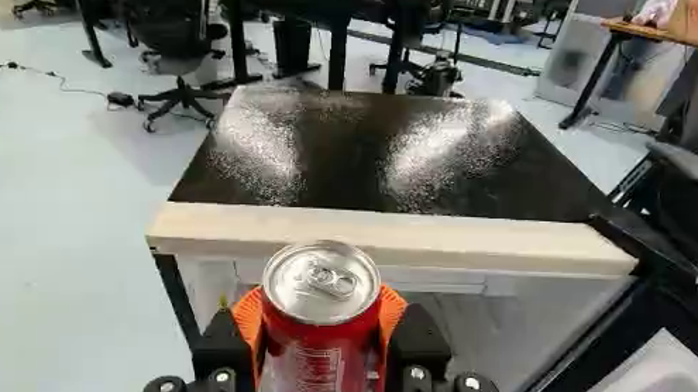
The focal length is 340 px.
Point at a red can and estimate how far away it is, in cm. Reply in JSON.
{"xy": [322, 285], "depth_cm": 16.3}
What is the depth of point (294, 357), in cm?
16.1
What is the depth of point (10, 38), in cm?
381.3
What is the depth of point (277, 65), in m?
3.289
